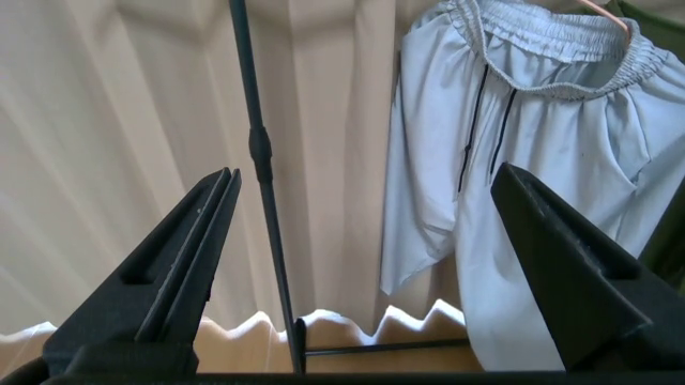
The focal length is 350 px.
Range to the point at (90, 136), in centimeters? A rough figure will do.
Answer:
71 centimeters or so.
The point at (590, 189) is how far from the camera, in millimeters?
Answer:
I'd say 454 millimeters.
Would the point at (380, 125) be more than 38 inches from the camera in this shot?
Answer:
no
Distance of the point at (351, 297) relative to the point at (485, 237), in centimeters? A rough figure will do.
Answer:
Best guess: 56 centimeters.
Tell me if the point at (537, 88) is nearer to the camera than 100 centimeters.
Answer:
yes
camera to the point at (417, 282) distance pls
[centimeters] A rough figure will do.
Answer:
About 105 centimeters from the camera.
